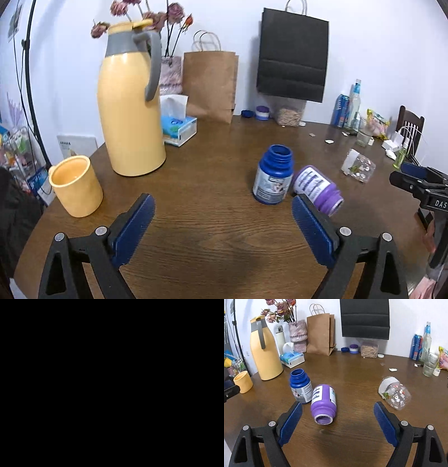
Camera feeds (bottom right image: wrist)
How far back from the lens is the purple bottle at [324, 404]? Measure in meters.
The depth is 0.224 m.

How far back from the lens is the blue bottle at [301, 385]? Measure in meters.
The depth is 0.269 m.

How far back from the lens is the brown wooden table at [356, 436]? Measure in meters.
The depth is 0.204 m.

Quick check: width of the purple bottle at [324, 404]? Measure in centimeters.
Something like 6.0 cm.

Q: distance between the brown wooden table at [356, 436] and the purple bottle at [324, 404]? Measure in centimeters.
I'd say 10.7 cm.

